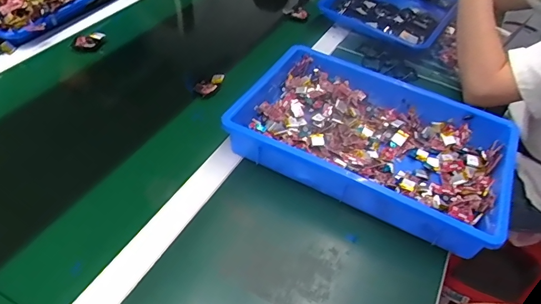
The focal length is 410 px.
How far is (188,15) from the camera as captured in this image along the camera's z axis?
7.765ft

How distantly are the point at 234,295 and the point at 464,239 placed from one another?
272mm

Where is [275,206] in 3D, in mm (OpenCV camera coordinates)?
(7, 71, 544)

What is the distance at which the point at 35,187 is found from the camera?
142.2 cm

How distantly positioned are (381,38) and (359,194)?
1.417 ft

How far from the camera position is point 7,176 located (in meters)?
1.372

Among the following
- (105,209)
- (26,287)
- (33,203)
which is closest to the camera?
(26,287)

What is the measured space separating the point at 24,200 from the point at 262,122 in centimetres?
116.7

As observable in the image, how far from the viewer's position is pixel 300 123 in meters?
0.639

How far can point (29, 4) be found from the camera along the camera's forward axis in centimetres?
73.6

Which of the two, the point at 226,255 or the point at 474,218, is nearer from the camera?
the point at 226,255

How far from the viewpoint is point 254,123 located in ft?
1.983

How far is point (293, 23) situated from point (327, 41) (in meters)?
0.105

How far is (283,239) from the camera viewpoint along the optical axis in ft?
1.642

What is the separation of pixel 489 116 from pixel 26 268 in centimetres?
63.7

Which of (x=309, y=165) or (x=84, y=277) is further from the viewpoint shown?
(x=309, y=165)

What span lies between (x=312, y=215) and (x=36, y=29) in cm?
58.0

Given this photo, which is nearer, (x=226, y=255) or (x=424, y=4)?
(x=226, y=255)

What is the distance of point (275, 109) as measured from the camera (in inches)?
24.92

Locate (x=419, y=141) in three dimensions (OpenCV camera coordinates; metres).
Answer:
(0.231, -0.016, 0.639)

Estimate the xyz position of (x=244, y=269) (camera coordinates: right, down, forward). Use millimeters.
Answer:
(-29, 132, 462)

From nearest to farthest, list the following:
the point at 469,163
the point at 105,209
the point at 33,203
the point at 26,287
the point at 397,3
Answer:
the point at 26,287 → the point at 105,209 → the point at 469,163 → the point at 397,3 → the point at 33,203

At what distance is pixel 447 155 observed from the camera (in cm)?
61.1
